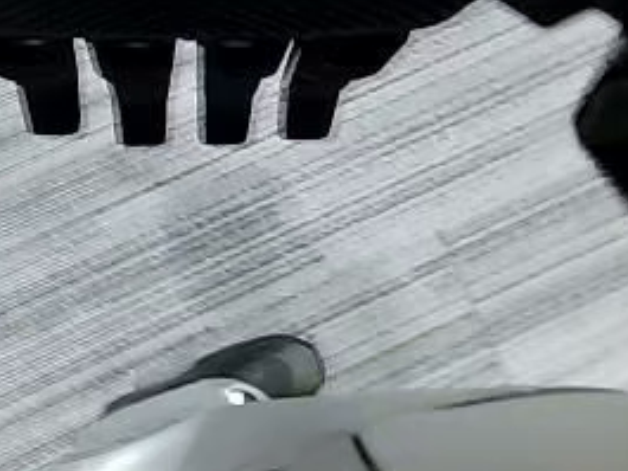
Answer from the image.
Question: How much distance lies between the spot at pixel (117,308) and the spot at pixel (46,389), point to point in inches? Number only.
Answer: 3.5

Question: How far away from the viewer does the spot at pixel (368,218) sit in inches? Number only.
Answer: 24.7

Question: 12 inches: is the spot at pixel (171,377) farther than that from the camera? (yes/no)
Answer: yes

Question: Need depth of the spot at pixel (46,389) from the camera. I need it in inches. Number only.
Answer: 22.3

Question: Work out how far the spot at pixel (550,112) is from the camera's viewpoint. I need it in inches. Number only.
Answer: 26.2

